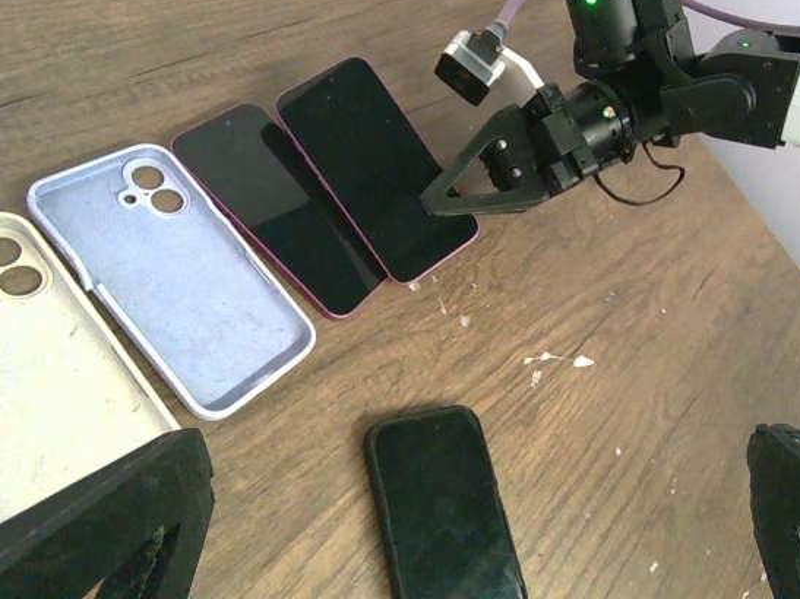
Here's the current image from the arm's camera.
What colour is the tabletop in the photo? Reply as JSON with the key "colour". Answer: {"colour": "brown"}
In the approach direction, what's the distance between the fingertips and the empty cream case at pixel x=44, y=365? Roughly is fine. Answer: 139 millimetres.
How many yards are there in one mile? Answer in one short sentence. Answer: There are 1,760 yards in one mile.
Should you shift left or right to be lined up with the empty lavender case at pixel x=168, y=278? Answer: Left.
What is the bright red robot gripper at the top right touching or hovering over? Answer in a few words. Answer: The gripper is black; it's over a phone.
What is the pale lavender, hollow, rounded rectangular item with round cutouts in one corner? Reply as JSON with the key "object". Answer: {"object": "phone case"}
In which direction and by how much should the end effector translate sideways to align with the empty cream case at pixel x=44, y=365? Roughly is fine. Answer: Left: 194 millimetres.
